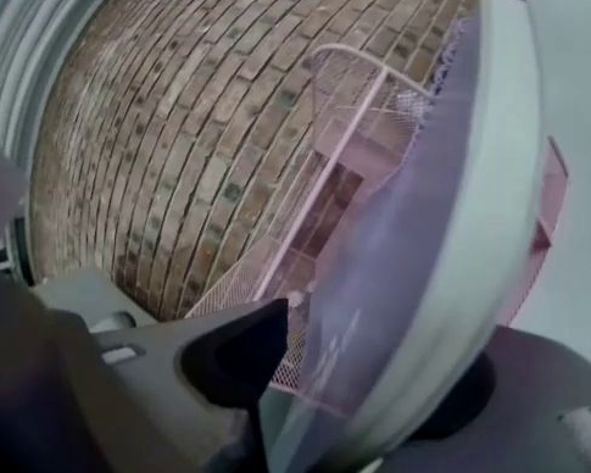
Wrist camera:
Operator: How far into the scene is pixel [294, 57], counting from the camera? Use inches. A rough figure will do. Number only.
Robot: 13
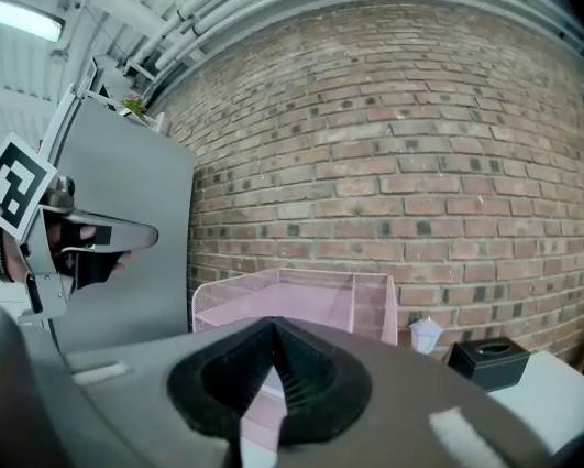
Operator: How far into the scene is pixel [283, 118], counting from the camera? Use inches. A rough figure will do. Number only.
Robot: 22
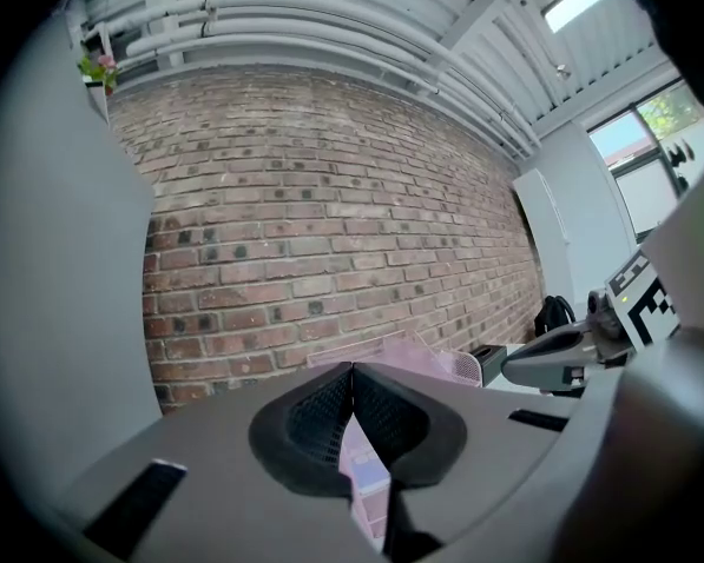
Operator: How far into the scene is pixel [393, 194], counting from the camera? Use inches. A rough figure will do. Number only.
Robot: 25
